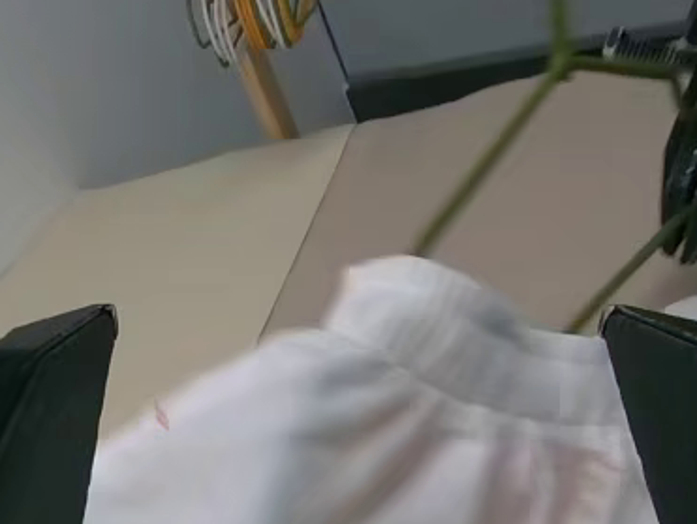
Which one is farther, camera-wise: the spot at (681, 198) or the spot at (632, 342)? the spot at (681, 198)
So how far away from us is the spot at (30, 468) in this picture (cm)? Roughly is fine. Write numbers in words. seven centimetres
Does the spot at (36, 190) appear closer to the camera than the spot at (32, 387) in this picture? no
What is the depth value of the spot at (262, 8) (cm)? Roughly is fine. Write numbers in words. sixty-four centimetres
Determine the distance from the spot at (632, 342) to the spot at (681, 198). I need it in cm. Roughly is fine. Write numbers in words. twenty-three centimetres
